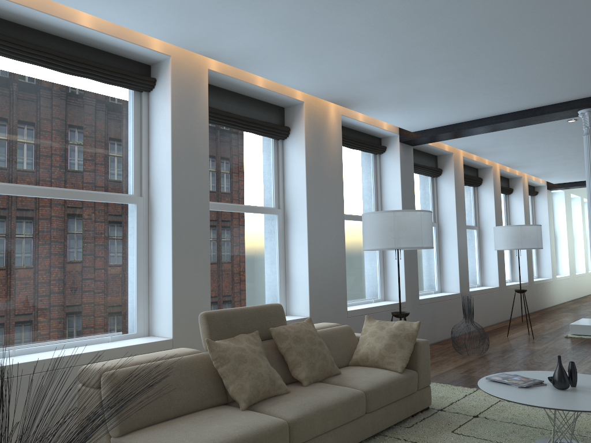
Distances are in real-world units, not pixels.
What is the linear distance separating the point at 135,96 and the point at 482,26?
286 centimetres

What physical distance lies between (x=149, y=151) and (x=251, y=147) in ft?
4.32

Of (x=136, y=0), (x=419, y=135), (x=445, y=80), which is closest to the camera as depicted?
(x=136, y=0)

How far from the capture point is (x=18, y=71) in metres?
3.69

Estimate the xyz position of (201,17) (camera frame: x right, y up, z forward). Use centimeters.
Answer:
(-66, 143, 359)

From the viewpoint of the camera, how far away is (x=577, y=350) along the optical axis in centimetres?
671

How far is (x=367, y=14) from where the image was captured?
3617mm

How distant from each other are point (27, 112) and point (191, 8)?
1.42 meters

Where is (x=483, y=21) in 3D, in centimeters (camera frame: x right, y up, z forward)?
(138, 147, 377)

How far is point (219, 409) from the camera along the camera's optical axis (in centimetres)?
308

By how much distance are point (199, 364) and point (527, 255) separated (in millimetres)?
9840

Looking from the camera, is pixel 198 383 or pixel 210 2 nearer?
pixel 198 383

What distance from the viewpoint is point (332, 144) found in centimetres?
593

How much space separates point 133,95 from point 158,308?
182 cm

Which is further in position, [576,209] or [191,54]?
[576,209]

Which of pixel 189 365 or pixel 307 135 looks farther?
pixel 307 135

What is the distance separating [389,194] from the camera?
7.23m

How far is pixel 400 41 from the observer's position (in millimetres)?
4084

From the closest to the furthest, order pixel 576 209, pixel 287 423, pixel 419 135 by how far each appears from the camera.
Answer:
pixel 287 423 < pixel 419 135 < pixel 576 209

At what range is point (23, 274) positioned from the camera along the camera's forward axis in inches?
141

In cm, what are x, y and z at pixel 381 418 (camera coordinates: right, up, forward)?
(61, -140, 364)

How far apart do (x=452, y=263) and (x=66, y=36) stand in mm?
6691

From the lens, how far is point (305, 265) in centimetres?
548
